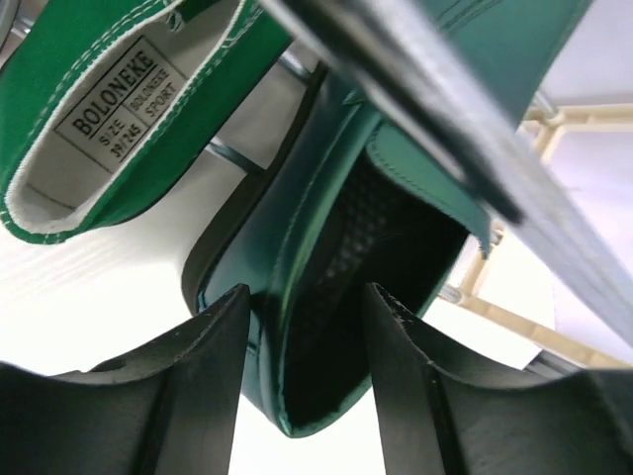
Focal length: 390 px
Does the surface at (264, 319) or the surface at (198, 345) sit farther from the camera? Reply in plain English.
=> the surface at (264, 319)
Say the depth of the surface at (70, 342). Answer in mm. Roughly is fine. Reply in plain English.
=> The camera is 201 mm from the surface at (70, 342).
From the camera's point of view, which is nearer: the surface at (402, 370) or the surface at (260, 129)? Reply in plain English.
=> The nearer one is the surface at (402, 370).
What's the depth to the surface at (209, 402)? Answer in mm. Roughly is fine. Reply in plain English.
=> About 90 mm from the camera.
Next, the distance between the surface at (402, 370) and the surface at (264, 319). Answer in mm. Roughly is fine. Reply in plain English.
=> Approximately 66 mm.
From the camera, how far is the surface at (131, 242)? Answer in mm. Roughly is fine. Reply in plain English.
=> The surface at (131, 242) sits about 203 mm away.
